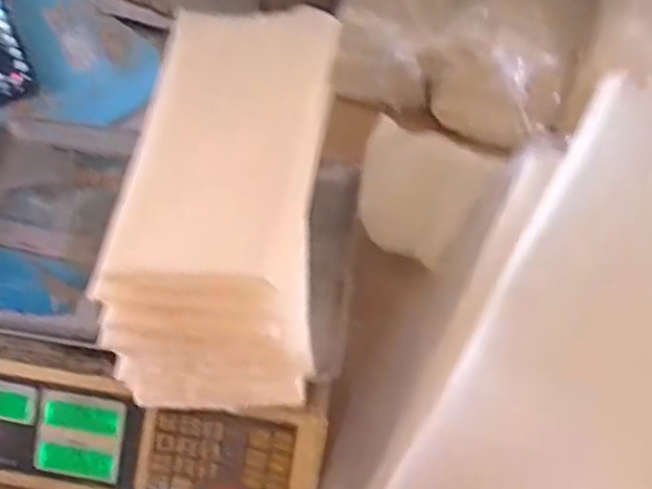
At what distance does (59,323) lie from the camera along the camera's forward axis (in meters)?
0.509

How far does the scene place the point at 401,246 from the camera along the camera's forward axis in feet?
2.235

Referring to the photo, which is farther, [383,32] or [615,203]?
[383,32]

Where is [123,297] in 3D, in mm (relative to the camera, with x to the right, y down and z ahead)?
(-124, 33, 413)

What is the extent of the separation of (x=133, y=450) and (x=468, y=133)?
0.519 meters

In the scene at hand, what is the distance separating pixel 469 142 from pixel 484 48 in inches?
4.05

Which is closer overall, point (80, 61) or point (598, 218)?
point (598, 218)

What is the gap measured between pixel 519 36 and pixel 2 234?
552 millimetres

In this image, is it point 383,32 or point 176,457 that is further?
point 383,32

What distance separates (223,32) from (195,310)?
22.5cm

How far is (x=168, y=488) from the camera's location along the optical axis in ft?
1.653

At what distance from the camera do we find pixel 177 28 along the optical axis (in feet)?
1.754

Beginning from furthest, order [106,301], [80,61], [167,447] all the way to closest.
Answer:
[80,61]
[167,447]
[106,301]

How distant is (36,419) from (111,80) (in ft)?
1.429

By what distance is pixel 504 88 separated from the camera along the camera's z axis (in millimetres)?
779

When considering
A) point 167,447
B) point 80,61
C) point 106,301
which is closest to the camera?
point 106,301

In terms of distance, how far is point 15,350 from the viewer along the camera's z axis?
1.657 ft

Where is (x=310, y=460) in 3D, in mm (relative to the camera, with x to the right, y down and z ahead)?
(-12, 163, 506)

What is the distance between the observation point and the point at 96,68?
0.792 m

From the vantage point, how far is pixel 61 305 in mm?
520

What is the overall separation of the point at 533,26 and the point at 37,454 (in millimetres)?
651

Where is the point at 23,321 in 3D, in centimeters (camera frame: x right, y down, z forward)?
(-22.9, 5.8, 50.4)

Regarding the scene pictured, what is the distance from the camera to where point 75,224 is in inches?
23.34
